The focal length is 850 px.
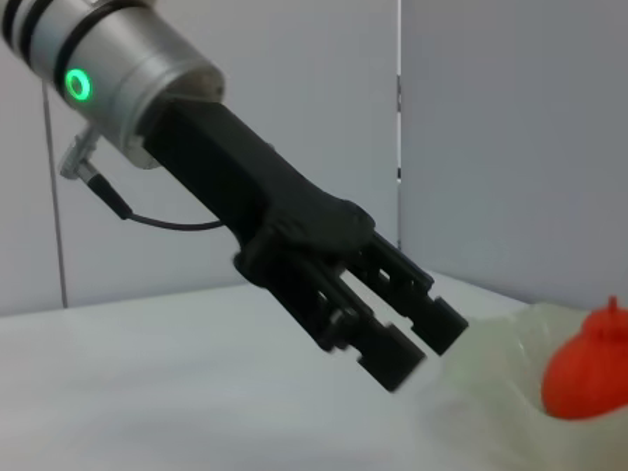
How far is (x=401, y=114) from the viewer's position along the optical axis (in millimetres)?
1015

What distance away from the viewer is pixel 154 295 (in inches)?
36.57

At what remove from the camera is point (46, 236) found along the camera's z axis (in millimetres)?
867

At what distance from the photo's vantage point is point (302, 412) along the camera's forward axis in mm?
589

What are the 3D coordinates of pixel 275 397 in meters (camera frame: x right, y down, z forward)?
(-0.028, 0.119, 0.618)

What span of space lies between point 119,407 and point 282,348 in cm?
17.2

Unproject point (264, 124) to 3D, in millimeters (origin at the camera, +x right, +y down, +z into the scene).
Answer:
(-55, -123, 939)

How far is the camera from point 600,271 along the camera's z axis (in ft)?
2.531

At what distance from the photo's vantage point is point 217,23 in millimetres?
891

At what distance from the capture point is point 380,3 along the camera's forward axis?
0.970 metres

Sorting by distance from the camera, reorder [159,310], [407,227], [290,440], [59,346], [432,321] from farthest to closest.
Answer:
1. [407,227]
2. [159,310]
3. [59,346]
4. [290,440]
5. [432,321]

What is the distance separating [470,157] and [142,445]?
514 mm

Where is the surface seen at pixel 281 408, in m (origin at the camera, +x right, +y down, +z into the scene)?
(-0.023, 0.122, 0.596)

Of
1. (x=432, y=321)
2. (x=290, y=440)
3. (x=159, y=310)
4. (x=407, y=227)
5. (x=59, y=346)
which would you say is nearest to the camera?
(x=432, y=321)

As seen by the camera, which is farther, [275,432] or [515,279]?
[515,279]

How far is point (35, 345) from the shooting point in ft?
2.487

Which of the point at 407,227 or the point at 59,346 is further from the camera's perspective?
the point at 407,227

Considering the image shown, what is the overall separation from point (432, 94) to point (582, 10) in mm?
232

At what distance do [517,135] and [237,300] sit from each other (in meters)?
0.332

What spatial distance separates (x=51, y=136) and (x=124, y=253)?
0.465 feet

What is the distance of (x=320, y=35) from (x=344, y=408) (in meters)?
0.492

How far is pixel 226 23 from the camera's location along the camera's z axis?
0.895 metres

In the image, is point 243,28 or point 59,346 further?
point 243,28
